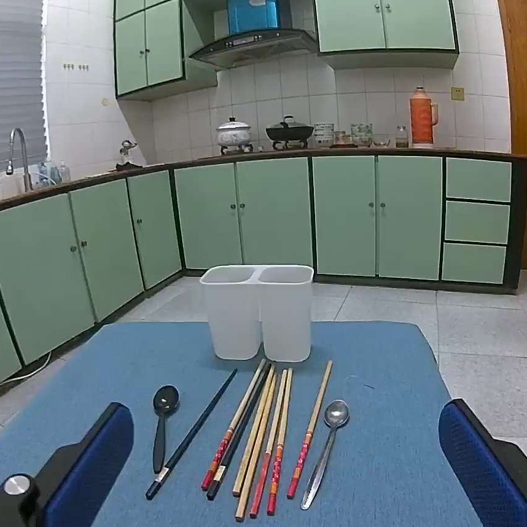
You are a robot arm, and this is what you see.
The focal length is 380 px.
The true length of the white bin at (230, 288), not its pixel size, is 13.6cm.
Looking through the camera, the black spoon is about 42.9cm away.
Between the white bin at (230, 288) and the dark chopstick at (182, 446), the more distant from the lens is the white bin.
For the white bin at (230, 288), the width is 7.1cm.
